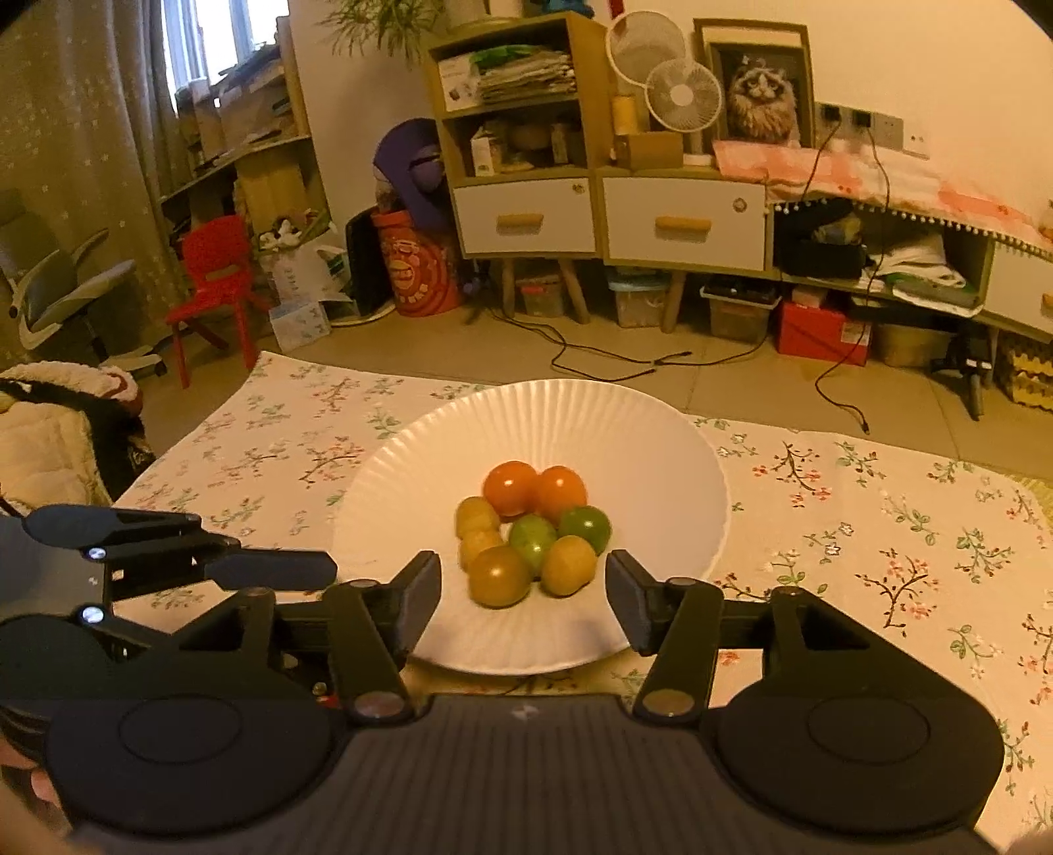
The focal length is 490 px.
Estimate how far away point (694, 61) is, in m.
0.795
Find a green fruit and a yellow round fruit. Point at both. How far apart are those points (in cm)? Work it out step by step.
Green fruit: pixel (586, 521), depth ≈ 24.2 cm
Yellow round fruit: pixel (568, 568), depth ≈ 22.0 cm
Offset in the image plane ≈ 2.2 cm
Depth offset = 24.2 - 22.0 = 2.2 cm
Total distance = √(offset in the image plane² + depth offset²) = √(2.2² + 2.2²) = 3.1 cm
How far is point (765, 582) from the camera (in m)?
0.225
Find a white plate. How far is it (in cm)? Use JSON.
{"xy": [649, 470], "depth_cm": 27.4}
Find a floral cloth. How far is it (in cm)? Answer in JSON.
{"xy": [934, 550], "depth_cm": 20.6}
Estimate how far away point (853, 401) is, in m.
0.843
